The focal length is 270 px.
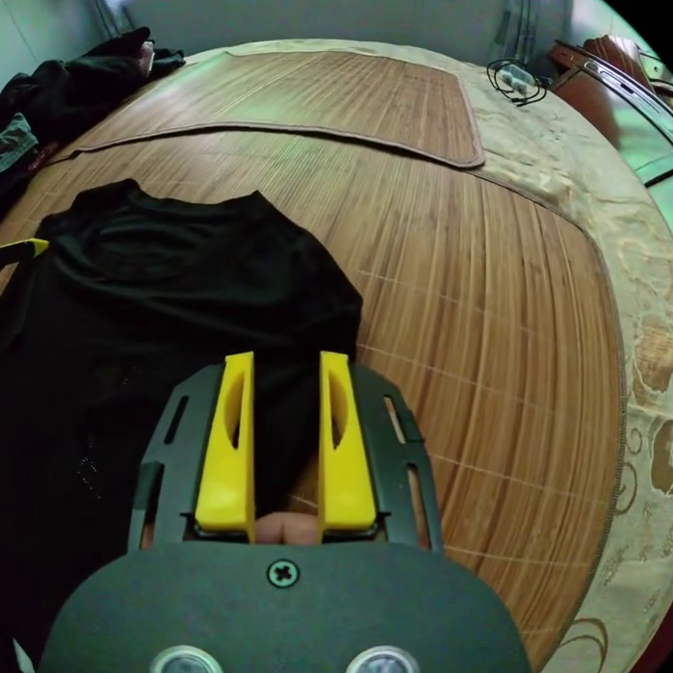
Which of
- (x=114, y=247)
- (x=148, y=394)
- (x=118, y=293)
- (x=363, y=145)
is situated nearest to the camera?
(x=148, y=394)

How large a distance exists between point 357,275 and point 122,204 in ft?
1.004

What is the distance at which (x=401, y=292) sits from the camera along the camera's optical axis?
0.707ft

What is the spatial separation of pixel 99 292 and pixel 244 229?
0.155 metres

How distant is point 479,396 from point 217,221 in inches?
10.73

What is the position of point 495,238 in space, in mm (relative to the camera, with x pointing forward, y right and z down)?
(250, 168, -104)

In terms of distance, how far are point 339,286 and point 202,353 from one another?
11.5 cm

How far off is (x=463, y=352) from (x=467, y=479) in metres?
0.093

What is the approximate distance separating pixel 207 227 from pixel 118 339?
0.133 metres

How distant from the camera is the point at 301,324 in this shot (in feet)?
0.624

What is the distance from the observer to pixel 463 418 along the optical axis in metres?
0.177

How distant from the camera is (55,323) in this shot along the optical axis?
179 millimetres

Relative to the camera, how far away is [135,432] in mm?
153

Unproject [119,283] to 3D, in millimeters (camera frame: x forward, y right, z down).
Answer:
(197, -201, -57)

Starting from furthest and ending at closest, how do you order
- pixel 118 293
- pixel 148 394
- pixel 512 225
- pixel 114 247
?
pixel 512 225, pixel 114 247, pixel 118 293, pixel 148 394

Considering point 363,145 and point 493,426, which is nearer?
point 493,426

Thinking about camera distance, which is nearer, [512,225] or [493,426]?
[493,426]

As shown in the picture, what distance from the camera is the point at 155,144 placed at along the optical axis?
1.026 feet

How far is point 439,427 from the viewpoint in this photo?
174mm

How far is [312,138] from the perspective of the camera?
0.992 feet

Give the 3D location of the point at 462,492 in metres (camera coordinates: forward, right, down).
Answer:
(0.155, 0.091, 0.102)

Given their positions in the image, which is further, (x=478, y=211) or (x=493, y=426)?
(x=478, y=211)

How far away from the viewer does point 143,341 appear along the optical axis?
0.598ft
